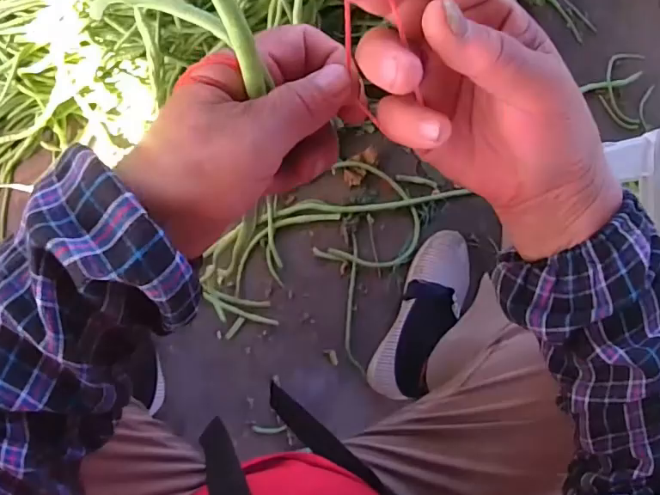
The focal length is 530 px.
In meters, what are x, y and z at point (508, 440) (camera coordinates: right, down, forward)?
(0.138, 0.142, 0.364)

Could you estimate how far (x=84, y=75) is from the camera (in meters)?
0.56

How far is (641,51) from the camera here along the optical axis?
0.85 metres

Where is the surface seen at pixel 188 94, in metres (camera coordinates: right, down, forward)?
(-0.051, -0.057, 0.186)

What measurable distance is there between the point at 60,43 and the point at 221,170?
0.50 m

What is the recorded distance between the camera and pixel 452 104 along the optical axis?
215 millimetres

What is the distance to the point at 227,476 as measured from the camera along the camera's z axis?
38.5 centimetres

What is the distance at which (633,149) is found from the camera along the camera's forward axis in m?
0.47

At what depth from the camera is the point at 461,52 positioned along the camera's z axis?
0.557ft

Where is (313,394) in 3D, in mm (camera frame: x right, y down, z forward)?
(-18, 199, 706)

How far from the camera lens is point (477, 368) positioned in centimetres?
39.0

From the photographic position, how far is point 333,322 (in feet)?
2.32

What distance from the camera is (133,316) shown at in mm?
194
